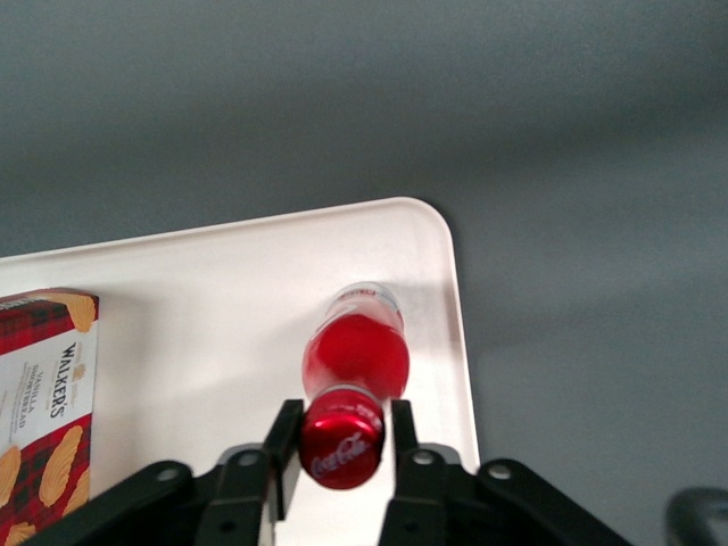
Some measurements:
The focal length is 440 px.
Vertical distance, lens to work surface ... 12.3 in
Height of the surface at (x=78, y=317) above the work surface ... 0.9 in
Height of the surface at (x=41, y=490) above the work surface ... 1.9 in
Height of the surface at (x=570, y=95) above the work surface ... 0.0 in
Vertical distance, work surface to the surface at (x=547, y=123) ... 0.0 in
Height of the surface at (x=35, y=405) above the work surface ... 2.2 in
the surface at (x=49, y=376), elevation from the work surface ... 1.8 in
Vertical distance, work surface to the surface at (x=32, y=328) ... 2.4 in
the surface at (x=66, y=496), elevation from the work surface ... 1.0 in
